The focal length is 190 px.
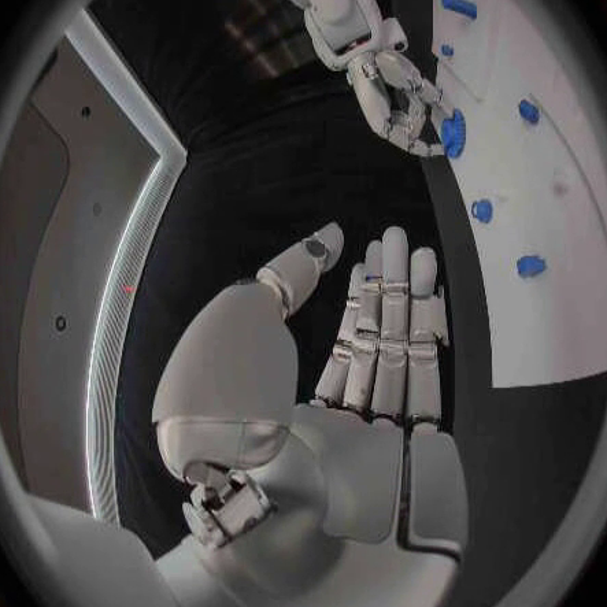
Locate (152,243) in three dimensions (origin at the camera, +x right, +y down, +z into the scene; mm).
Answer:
(-1122, -353, 1096)

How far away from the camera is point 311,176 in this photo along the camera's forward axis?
0.772 metres

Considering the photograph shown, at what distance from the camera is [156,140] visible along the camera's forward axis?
1.017 metres

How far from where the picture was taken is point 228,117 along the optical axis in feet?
3.530

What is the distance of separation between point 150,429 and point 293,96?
1.779 m

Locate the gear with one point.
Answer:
(454,133)

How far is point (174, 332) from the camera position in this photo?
0.779m

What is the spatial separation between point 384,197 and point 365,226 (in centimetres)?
13.2

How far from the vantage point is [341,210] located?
67.2 centimetres

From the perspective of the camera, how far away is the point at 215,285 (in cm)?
76.9

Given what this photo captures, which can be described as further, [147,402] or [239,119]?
[239,119]

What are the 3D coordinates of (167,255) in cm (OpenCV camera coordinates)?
(-84.1, -23.4, 96.6)

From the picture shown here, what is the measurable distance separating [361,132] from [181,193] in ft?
4.180

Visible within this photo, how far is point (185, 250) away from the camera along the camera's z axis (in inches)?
36.04

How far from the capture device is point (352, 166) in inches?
28.24

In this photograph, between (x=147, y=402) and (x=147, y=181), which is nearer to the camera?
(x=147, y=402)

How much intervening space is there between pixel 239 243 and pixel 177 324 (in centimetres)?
43.9

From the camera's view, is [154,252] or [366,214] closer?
[366,214]
